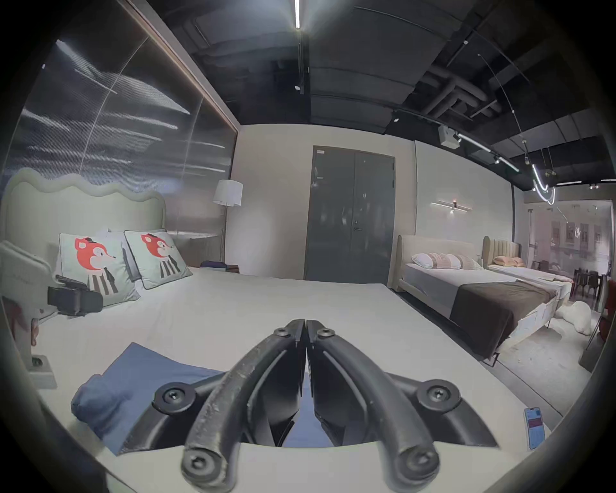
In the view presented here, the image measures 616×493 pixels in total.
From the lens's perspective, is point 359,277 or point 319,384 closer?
point 319,384

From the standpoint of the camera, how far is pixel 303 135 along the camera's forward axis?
274.1 centimetres

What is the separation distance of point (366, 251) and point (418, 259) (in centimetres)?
84.7

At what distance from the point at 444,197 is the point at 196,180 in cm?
404.7

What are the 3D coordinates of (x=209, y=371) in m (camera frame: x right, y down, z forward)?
(-0.246, 0.310, 0.344)

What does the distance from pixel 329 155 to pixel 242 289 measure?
2592 mm

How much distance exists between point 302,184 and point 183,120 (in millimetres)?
1953

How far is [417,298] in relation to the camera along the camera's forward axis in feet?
7.287

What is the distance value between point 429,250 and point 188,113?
3.896 m

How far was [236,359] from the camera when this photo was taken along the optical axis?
0.420m

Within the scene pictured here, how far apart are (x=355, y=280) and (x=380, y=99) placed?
9.202 feet

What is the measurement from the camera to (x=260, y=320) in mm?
665

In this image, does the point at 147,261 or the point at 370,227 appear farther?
the point at 370,227

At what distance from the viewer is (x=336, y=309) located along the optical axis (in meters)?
0.835

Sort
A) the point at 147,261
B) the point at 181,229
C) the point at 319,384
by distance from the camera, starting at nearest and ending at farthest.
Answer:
the point at 319,384 → the point at 147,261 → the point at 181,229

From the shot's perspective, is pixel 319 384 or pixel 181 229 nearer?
pixel 319 384

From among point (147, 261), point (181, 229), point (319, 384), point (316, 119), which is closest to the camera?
point (319, 384)

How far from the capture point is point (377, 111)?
2095 mm

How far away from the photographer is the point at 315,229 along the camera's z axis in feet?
9.405

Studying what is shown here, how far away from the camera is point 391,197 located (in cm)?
279.3

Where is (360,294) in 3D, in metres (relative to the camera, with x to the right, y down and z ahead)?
(0.324, 0.292, 1.071)

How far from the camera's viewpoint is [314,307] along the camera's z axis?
0.858 meters

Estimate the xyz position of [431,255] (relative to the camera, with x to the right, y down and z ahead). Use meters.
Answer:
(1.876, 0.121, 2.359)
